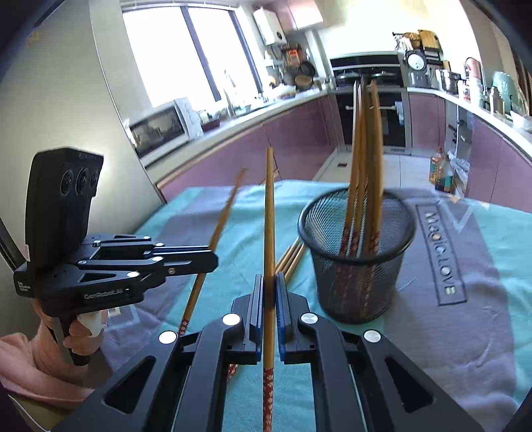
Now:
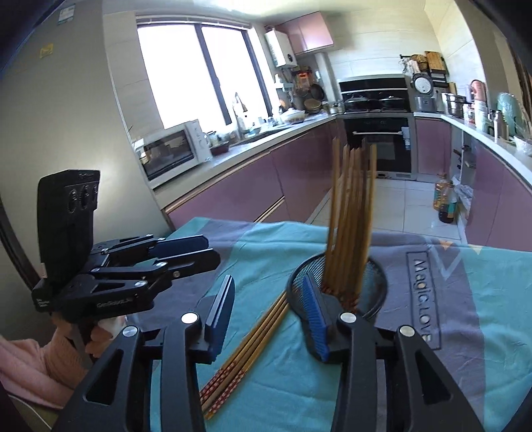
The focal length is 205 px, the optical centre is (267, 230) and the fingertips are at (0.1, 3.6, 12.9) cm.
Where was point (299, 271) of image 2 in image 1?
[309, 211]
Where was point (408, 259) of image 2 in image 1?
[418, 212]
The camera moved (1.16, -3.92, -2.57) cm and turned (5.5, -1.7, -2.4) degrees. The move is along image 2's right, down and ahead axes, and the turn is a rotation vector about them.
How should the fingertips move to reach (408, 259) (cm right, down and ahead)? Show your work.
Same point in image 1: (418, 212)
Lens distortion: too large to triangulate
Estimated depth ~ 25.5 cm
Right of the camera ~ 21.3 cm
Down from the camera ~ 4.5 cm
From the fingertips = (right, down, depth) - fingertips = (21.3, 4.5, 25.5) - (0.1, 3.6, 12.9) = (21.2, 0.9, 12.6) cm
Is that point where the fingertips would close? no
